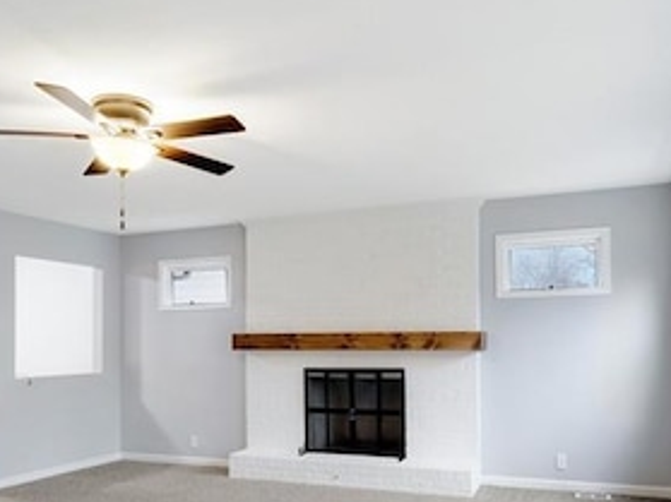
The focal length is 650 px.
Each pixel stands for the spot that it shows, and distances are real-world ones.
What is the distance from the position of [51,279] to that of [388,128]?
4919 mm

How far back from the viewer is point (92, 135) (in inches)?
121

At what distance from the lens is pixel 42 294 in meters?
7.09

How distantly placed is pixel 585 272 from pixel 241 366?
3311mm

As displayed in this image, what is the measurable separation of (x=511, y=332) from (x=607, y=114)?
2.35 m

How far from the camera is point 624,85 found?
3118mm

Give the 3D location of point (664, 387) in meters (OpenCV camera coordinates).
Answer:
(2.55, 1.08, 4.88)

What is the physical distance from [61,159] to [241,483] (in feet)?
9.89

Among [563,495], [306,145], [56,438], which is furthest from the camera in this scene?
[56,438]

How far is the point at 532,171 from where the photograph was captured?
184 inches

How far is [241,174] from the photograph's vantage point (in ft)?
15.2

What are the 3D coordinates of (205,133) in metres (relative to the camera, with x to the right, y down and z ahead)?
(-0.57, -0.49, 2.96)

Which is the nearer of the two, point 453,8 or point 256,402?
point 453,8

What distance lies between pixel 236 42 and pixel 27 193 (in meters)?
3.16

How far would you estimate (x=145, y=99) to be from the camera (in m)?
3.14

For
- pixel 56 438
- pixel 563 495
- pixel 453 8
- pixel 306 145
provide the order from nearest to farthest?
1. pixel 453 8
2. pixel 306 145
3. pixel 563 495
4. pixel 56 438

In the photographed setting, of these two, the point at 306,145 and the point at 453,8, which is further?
the point at 306,145

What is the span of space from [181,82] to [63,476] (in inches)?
172

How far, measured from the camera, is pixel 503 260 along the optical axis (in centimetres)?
551

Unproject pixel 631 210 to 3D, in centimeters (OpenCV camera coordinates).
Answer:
(232, -29, 515)

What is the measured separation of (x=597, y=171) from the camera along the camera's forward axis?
4.68m

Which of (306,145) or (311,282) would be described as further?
(311,282)

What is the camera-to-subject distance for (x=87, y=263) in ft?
21.7
